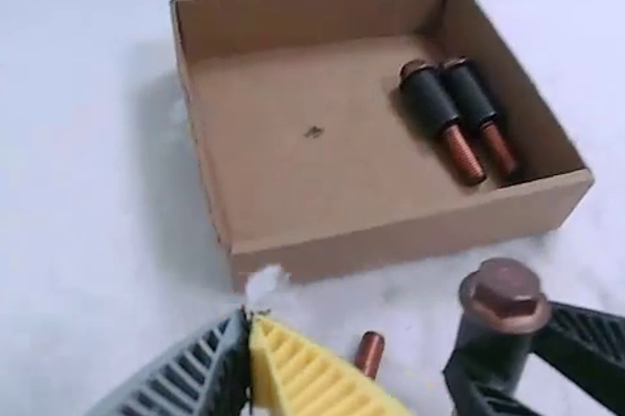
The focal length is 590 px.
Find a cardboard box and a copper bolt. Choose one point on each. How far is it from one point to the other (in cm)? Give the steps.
Cardboard box: pixel (323, 183), depth ≈ 28.5 cm
Copper bolt: pixel (462, 156), depth ≈ 28.0 cm
Difference in the image plane ≈ 6.7 cm
Depth difference = 28.5 − 28.0 = 0.5 cm
Straight-line distance = √(difference in the image plane² + depth difference²) = √(6.7² + 0.5²) = 6.7 cm
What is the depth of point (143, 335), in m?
0.244
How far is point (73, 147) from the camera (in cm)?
30.4
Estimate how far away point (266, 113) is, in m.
0.311
